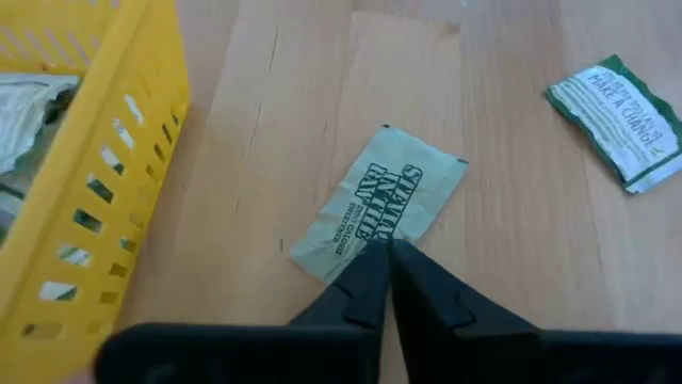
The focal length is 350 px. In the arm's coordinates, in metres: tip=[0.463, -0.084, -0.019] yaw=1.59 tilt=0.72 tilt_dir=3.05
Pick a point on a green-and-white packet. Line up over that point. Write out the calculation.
Green-and-white packet: at (401, 180)
Spot straight below the gripper: (374, 257)
Offset right in the picture: about 0.011 m
Offset up in the picture: about 0.027 m
Picture right, in the arm's axes = (cos(yaw), sin(yaw)) = (cos(1.59), sin(1.59)) = (-0.019, 1.000)
Picture up, in the arm's axes = (-sin(yaw), cos(yaw)) = (-1.000, -0.019)
Move = offset right * picture right + offset up * picture up = 0.011 * (-0.019, 1.000) + 0.027 * (-1.000, -0.019) = (-0.027, 0.010) m
Goal = tip + move = (0.463, -0.084) + (-0.027, 0.010) = (0.436, -0.074) m
Distance to move = sqrt((-0.027)^2 + 0.010^2) = 0.029 m
Already lined up (within 0.02 m)? 0.029 >= 0.02, so no
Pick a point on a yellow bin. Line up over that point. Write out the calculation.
Yellow bin: at (104, 41)
Spot straight below the gripper: (374, 257)
Offset right in the picture: about -0.069 m
Offset up in the picture: about 0.041 m
Picture right, in the arm's axes = (cos(yaw), sin(yaw)) = (cos(1.59), sin(1.59)) = (-0.019, 1.000)
Picture up, in the arm's axes = (-sin(yaw), cos(yaw)) = (-1.000, -0.019)
Move = offset right * picture right + offset up * picture up = -0.069 * (-0.019, 1.000) + 0.041 * (-1.000, -0.019) = (-0.040, -0.070) m
Goal = tip + move = (0.463, -0.084) + (-0.040, -0.070) = (0.423, -0.154) m
Distance to move = sqrt((-0.040)^2 + (-0.070)^2) = 0.081 m
Already lined up (within 0.02 m)? 0.081 >= 0.02, so no
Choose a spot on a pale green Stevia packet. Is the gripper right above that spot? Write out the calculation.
Pale green Stevia packet: at (631, 124)
Spot straight below the gripper: (374, 257)
Offset right in the picture: about 0.101 m
Offset up in the picture: about 0.051 m
Picture right, in the arm's axes = (cos(yaw), sin(yaw)) = (cos(1.59), sin(1.59)) = (-0.019, 1.000)
Picture up, in the arm's axes = (-sin(yaw), cos(yaw)) = (-1.000, -0.019)
Move = offset right * picture right + offset up * picture up = 0.101 * (-0.019, 1.000) + 0.051 * (-1.000, -0.019) = (-0.053, 0.100) m
Goal = tip + move = (0.463, -0.084) + (-0.053, 0.100) = (0.410, 0.016) m
Distance to move = sqrt((-0.053)^2 + 0.100^2) = 0.113 m
Lined up (within 0.02 m)? 0.113 >= 0.02, so no
